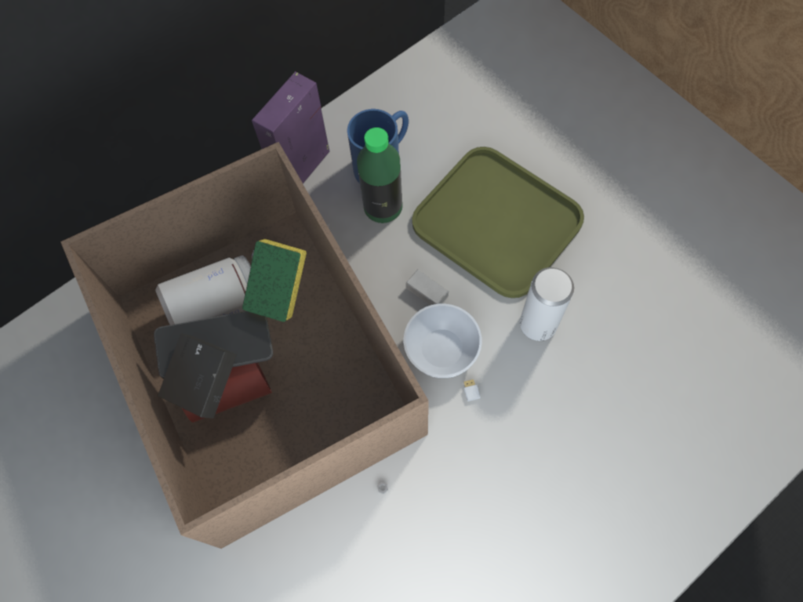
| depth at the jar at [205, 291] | 98 cm |
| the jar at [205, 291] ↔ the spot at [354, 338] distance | 21 cm |
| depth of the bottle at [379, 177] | 100 cm |
